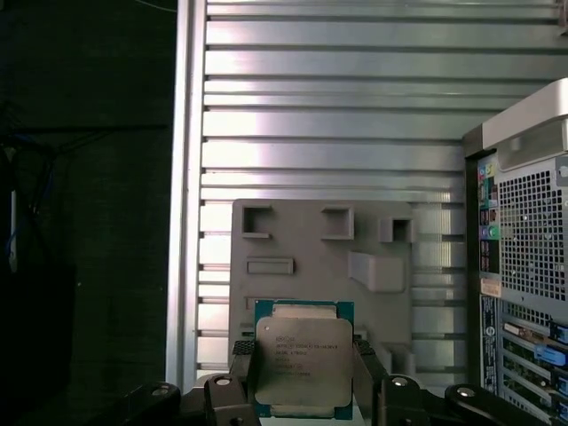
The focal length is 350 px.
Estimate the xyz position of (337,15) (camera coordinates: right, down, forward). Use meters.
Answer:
(0.071, -0.259, 0.450)

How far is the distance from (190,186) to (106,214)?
3.269 ft

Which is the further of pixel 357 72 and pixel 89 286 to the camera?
pixel 89 286

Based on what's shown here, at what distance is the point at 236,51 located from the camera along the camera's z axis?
0.449 m

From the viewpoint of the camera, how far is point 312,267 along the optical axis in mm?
423

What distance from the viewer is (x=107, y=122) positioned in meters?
1.305

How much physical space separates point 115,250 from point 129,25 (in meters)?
0.856

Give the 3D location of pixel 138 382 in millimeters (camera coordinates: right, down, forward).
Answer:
(-506, 588, 1233)

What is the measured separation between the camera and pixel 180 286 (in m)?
0.430

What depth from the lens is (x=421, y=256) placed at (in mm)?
429

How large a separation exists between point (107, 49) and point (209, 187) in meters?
1.209

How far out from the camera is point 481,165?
1.337 ft

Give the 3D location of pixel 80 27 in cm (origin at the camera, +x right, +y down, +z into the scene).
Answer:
(-77.2, -72.5, 133.1)

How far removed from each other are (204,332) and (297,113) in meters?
0.295

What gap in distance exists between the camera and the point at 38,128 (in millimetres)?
1025

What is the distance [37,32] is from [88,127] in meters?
0.488

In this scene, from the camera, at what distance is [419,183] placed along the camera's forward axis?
1.428ft

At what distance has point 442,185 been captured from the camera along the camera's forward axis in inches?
17.10

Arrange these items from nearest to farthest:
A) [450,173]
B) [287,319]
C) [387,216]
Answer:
[287,319] < [387,216] < [450,173]

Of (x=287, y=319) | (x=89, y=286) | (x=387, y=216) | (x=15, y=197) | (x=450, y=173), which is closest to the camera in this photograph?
(x=287, y=319)

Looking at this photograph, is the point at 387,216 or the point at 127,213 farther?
the point at 127,213

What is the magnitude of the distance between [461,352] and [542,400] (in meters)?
0.098

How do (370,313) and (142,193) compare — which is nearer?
(370,313)
